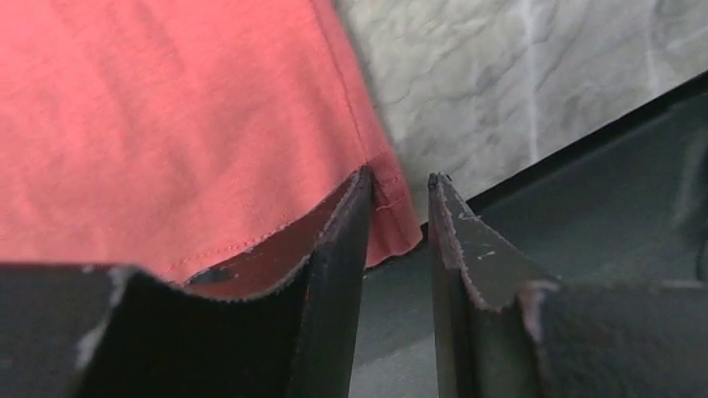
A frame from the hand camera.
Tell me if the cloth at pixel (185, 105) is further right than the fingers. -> No
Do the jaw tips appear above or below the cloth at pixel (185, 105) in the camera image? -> Below
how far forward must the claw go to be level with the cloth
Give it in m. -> About 0.011 meters
